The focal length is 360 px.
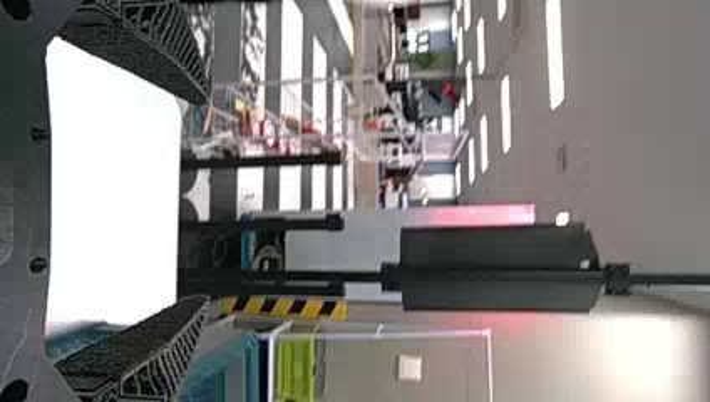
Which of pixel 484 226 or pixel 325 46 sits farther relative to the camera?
pixel 325 46

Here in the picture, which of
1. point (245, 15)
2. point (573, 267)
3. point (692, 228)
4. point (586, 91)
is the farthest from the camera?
point (586, 91)

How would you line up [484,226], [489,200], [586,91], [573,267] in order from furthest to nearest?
[489,200] → [586,91] → [484,226] → [573,267]

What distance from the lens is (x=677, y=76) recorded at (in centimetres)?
234.6

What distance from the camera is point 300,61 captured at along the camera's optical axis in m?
3.98

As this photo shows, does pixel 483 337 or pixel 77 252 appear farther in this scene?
pixel 483 337

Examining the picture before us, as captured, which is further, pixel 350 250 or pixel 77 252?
pixel 350 250

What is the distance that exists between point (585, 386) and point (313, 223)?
170.0 cm

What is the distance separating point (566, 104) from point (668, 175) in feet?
5.96

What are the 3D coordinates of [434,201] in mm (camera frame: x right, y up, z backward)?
(2583, -74, -11831)

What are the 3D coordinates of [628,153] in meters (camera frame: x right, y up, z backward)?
(2.147, 0.364, -2.818)

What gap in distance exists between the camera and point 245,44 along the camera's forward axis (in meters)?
2.73

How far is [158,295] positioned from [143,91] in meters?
0.36

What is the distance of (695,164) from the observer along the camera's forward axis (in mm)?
2158

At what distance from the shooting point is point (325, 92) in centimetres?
509.4

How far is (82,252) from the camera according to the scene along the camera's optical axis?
506 mm

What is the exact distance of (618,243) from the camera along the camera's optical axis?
2.88 m

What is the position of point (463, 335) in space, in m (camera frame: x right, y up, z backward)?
(0.621, -0.786, -2.082)

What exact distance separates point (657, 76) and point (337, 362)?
9.623 feet

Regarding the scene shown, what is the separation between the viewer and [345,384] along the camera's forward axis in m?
2.20

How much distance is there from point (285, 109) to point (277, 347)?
2.31 metres

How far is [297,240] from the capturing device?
91.40 inches

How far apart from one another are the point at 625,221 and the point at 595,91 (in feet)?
4.32
